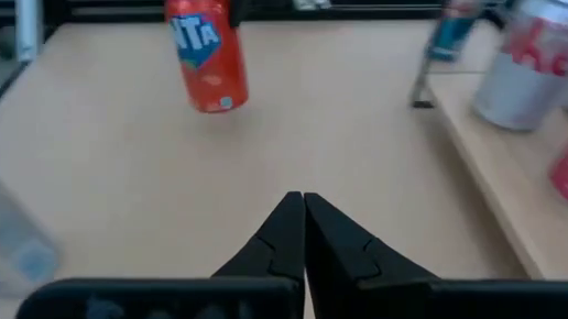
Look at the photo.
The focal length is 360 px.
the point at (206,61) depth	31.4 cm
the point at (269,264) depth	6.3 cm
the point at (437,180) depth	35.5 cm
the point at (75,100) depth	43.1 cm
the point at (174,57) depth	51.3 cm
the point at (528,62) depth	29.8 cm
